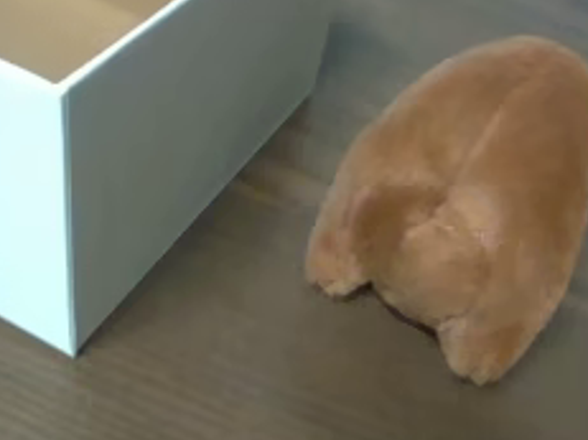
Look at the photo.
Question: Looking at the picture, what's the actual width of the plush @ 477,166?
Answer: 7.6 cm.

